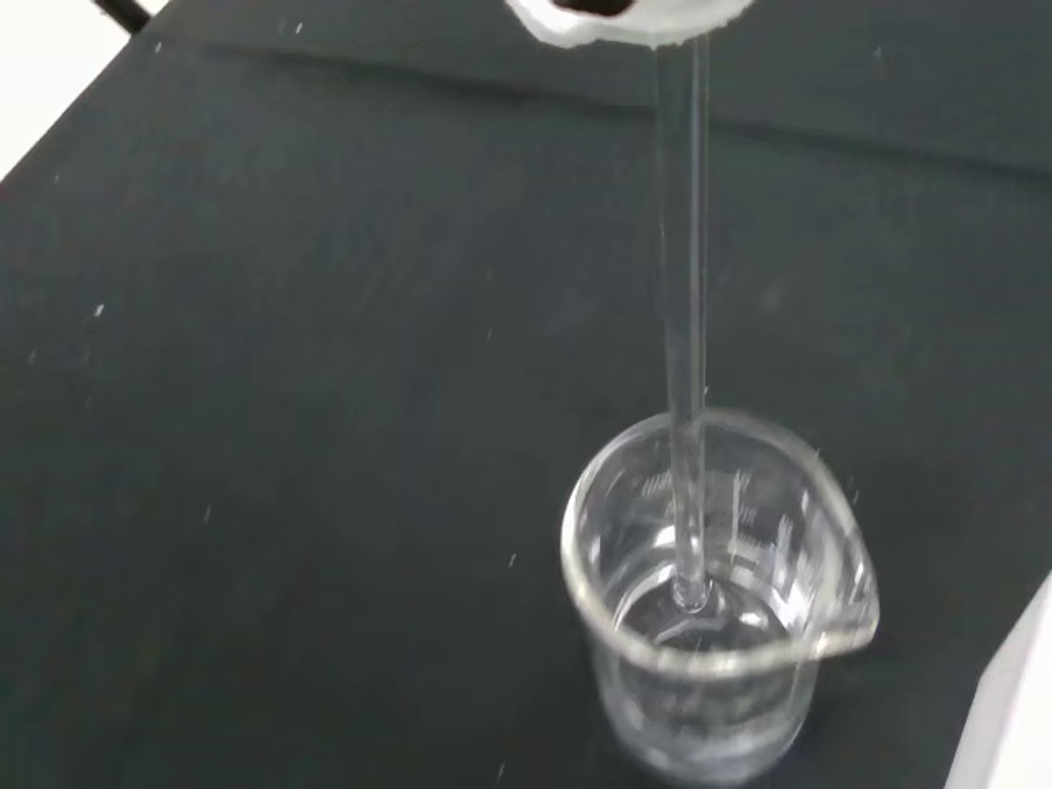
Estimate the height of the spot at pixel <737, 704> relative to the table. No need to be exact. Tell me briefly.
Its height is 71 mm.
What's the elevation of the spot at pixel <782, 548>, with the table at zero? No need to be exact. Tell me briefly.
Its height is 56 mm.
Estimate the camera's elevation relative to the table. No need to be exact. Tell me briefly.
It's 321 mm up.
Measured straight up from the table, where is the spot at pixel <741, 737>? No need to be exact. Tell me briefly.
It's 44 mm up.
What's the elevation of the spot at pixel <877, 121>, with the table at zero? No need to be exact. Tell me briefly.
Its height is 0 mm.
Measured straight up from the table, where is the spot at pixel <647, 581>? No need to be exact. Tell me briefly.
Its height is 21 mm.
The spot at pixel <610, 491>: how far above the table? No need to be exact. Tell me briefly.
It's 83 mm up.
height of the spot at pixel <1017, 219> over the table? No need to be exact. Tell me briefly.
It's 0 mm up.
